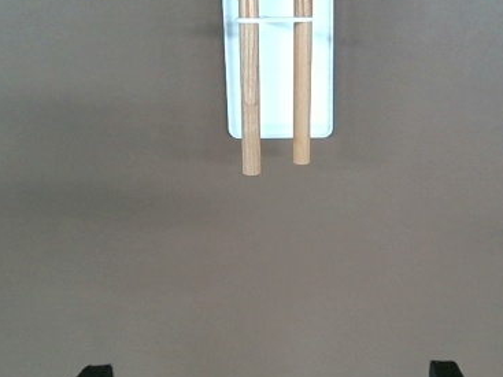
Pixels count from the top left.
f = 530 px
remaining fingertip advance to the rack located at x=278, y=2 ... 36.1 centimeters
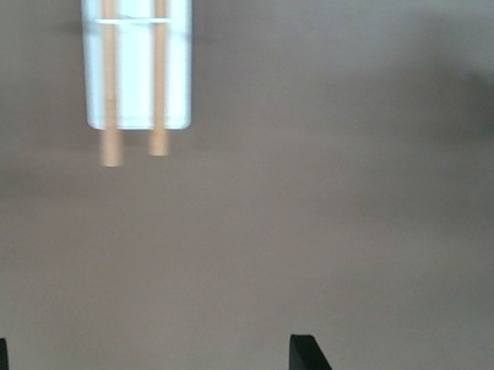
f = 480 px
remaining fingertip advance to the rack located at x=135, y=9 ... 33.9 centimeters
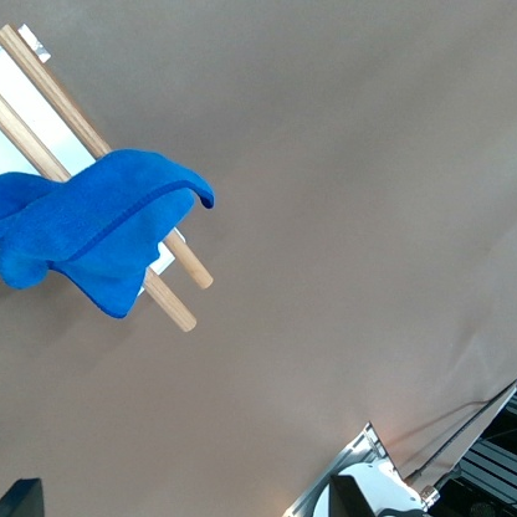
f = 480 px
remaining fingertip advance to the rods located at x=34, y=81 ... 17.1 centimeters
